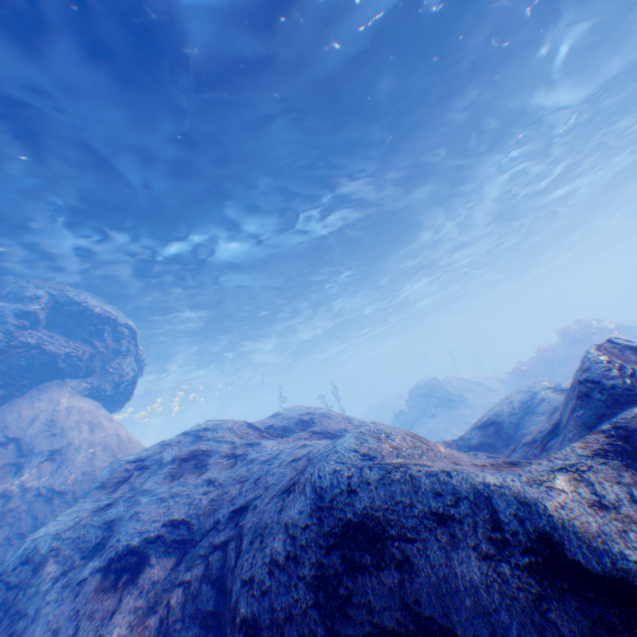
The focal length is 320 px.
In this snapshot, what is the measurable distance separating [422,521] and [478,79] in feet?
42.1

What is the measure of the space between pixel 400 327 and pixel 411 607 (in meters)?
45.7

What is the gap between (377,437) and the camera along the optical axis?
405cm

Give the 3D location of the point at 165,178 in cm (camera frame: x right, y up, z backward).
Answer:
(-460, 421, -959)

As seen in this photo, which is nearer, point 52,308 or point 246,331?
point 52,308

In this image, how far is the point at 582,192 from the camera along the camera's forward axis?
22.8 metres

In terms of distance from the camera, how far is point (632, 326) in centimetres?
1958

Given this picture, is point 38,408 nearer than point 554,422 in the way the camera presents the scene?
No

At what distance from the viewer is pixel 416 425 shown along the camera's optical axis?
21.2m

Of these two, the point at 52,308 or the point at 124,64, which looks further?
the point at 52,308

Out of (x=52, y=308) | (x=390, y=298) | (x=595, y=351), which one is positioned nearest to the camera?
(x=595, y=351)

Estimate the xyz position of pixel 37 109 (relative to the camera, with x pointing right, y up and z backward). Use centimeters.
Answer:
(-609, 451, -689)

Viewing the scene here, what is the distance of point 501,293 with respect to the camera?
49969 millimetres

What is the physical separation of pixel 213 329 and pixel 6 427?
13441 millimetres

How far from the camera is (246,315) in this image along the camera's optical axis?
70.8 feet

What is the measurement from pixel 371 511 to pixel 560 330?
2423 cm

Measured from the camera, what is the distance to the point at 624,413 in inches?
128

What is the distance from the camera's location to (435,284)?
31.4m

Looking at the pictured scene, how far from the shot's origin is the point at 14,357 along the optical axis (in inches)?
370

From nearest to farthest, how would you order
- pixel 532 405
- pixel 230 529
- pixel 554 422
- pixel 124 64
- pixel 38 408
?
pixel 230 529, pixel 554 422, pixel 124 64, pixel 532 405, pixel 38 408

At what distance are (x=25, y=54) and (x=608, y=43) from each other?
16.8 m

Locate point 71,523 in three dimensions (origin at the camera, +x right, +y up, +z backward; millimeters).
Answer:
(-4323, -3575, -5566)

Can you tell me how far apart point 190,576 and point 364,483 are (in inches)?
104
